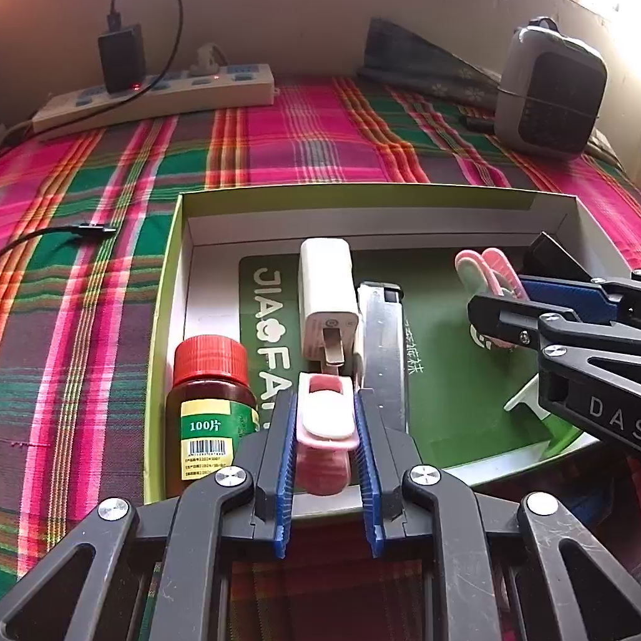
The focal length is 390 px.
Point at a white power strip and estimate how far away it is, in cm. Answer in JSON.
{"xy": [160, 94], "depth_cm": 30.1}
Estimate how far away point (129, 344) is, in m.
0.156
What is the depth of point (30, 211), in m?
0.215
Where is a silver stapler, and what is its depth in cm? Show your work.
Position in the image: (383, 341)
Edge pixels: (354, 357), (407, 356)
Apparent size = sqrt((407 - 354)^2 + (357 - 356)^2) = 53 px
Actual size: about 2.2 cm
Depth = focal length * actual size / apparent size = 390 * 2.2 / 53 = 16.2 cm
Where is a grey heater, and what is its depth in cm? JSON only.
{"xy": [550, 88], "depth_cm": 26.7}
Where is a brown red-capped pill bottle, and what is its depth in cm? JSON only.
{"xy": [208, 409], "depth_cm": 10.7}
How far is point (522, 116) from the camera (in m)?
0.292
